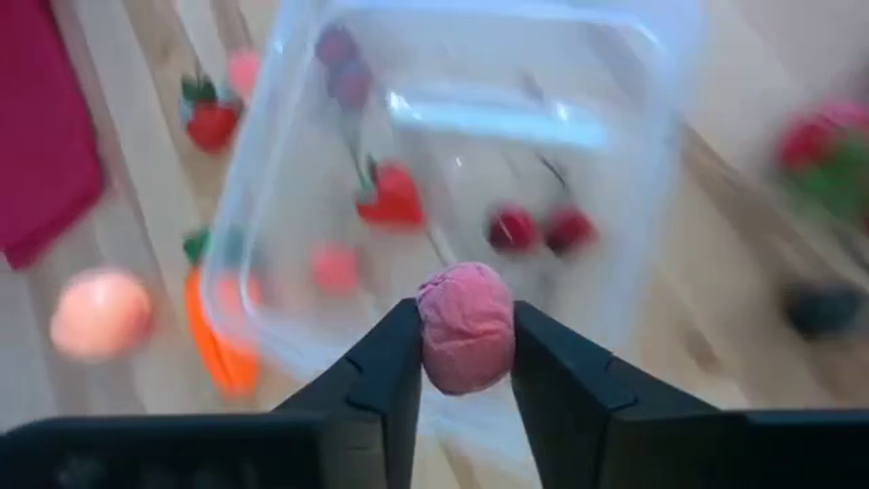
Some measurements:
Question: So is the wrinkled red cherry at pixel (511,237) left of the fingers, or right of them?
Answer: Right.

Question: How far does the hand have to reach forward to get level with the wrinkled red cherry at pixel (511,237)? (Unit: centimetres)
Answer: The wrinkled red cherry at pixel (511,237) is 10.7 cm ahead.

